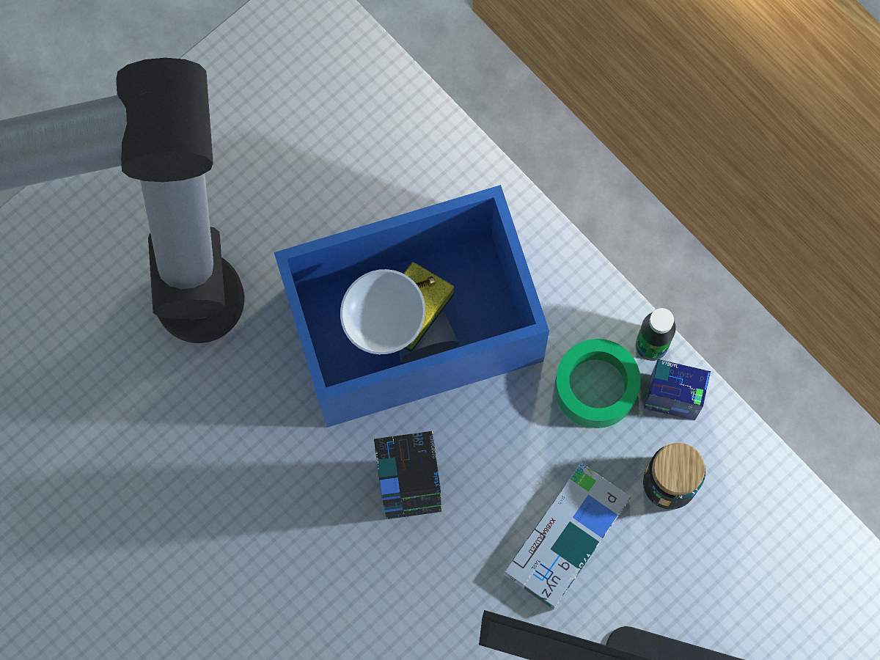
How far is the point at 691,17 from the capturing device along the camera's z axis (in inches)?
109.41

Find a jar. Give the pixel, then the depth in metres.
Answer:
[674,476], 2.498 metres

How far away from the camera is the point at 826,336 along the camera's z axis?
3.284m

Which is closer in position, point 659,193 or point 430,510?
point 430,510

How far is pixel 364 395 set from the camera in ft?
8.254

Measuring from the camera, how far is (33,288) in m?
2.680

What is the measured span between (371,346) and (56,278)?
1.522 feet

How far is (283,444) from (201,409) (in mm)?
119

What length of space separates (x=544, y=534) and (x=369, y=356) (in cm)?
33.5

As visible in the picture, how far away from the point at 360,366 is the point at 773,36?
69.3 centimetres

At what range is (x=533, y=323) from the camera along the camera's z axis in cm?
251.3

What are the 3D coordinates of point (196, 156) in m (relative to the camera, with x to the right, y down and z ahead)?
(-0.241, -0.172, 1.975)

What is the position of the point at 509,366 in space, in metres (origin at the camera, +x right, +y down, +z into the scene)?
(0.091, 0.048, 2.612)

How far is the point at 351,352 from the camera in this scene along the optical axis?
265.2 cm

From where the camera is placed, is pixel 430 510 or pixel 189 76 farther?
pixel 430 510

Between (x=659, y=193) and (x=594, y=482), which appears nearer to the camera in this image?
(x=594, y=482)

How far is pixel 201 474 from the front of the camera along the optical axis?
8.584 ft

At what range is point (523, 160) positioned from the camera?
3.508 meters
